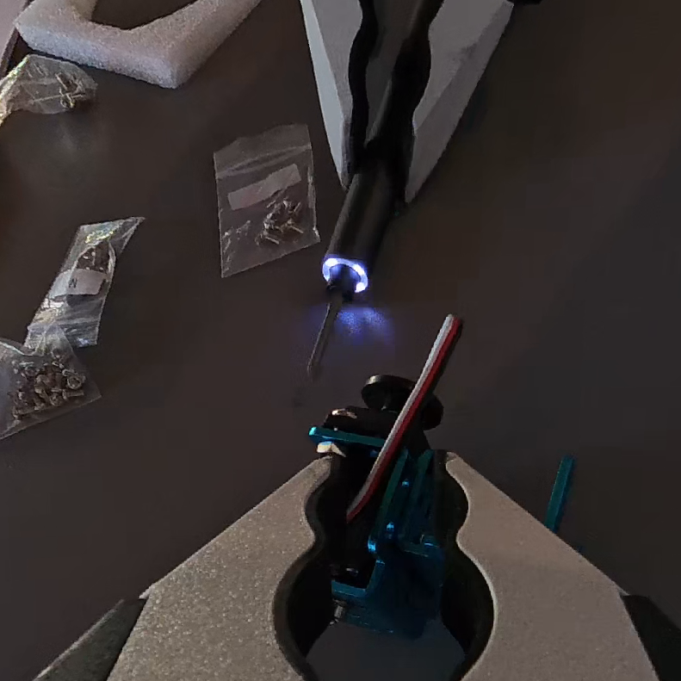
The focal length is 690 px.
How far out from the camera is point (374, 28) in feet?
0.87

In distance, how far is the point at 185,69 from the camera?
0.36 m

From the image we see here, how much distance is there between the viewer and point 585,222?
0.794 feet

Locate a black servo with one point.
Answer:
(356,543)

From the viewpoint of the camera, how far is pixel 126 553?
22.0 cm

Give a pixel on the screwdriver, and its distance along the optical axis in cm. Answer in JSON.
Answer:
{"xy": [361, 218], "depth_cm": 25.3}
